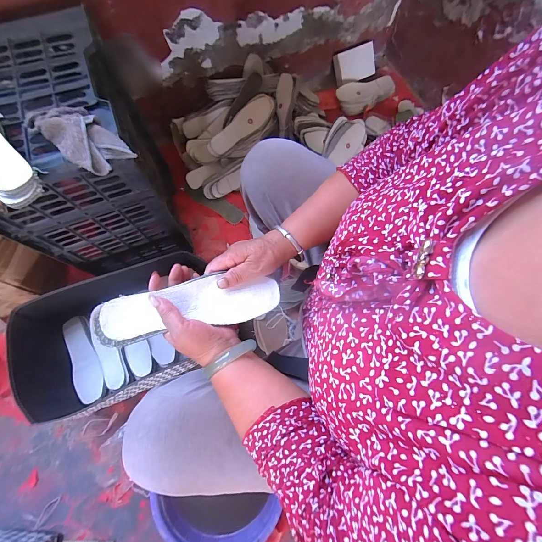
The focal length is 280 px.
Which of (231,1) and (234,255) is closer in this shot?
(234,255)

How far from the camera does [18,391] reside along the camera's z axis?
1.948 ft

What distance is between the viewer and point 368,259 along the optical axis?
22.1cm

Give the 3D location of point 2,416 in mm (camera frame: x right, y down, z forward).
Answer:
(-720, 391, 741)

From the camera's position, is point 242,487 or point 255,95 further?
point 255,95

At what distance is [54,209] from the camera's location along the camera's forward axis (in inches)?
19.89

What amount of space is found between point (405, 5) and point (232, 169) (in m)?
0.800

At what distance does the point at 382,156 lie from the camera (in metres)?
0.361

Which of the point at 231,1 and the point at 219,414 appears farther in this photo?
the point at 231,1

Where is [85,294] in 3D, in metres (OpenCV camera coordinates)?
(-0.485, 0.063, 0.722)

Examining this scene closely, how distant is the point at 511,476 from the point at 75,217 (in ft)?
2.231

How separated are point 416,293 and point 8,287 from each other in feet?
2.908

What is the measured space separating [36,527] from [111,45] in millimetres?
1197

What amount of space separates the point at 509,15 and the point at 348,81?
47.3cm

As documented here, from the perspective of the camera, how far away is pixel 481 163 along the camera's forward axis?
0.188 m

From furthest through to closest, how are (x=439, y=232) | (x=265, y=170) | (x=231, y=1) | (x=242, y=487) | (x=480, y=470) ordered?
(x=231, y=1) > (x=265, y=170) > (x=242, y=487) > (x=439, y=232) > (x=480, y=470)

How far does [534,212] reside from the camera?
6.20 inches

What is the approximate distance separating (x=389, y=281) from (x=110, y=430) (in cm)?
83.6

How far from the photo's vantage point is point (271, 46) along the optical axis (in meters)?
0.882

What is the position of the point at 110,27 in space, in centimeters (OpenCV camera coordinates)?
(-38.4, -58.3, 66.9)

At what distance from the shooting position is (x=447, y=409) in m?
0.160

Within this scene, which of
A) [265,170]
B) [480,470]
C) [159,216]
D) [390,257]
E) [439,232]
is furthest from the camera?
[159,216]

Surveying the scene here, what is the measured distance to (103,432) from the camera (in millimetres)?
725
